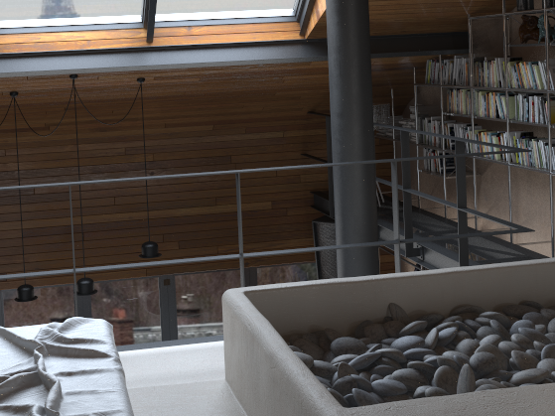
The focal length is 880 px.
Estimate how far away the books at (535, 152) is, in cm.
664.0
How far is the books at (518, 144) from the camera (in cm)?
682.5
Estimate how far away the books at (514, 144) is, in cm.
687.2
